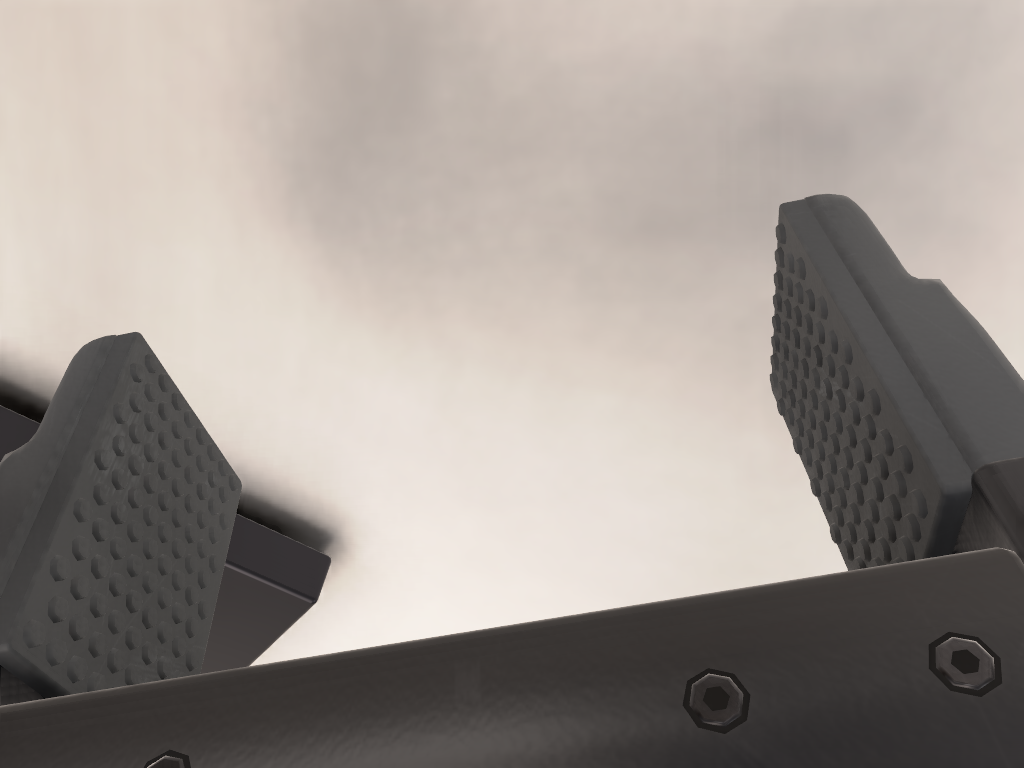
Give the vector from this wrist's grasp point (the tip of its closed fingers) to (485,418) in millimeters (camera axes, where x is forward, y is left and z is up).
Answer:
(94, 2, -13)

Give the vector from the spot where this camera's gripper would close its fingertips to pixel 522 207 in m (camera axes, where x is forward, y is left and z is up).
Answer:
(0.045, -0.008, 0.035)

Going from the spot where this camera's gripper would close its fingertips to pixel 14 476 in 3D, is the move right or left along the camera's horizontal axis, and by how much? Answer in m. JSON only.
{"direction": "left", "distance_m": 0.057}

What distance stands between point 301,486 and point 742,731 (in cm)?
22.0

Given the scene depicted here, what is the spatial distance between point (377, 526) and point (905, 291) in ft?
0.675

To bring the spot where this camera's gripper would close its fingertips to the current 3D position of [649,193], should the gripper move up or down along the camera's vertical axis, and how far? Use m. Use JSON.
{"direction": "up", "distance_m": 0.036}

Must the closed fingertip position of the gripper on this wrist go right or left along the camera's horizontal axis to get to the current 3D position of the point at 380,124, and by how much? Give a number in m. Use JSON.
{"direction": "left", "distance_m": 0.021}

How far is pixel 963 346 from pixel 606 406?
0.427 ft

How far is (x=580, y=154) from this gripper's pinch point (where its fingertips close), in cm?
5.8

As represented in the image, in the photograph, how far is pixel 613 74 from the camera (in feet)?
0.502

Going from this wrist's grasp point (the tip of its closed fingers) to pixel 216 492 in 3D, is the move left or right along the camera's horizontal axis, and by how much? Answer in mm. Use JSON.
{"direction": "left", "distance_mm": 44}

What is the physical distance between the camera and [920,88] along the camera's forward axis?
0.147m

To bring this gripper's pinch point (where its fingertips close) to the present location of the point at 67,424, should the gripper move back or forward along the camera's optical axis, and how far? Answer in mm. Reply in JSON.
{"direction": "back", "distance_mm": 23}

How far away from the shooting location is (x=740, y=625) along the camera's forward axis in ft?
0.208

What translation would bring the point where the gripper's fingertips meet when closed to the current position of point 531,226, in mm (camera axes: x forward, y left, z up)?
(48, -10, 31)

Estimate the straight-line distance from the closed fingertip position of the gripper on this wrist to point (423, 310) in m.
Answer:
0.073

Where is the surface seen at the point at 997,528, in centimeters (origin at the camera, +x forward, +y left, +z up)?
(7.3, -4.4, -1.3)

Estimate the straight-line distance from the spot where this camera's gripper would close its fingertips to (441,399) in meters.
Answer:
0.093

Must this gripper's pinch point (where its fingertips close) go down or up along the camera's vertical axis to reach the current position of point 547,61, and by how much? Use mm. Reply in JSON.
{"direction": "up", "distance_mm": 57}

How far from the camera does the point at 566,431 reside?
8.84 inches
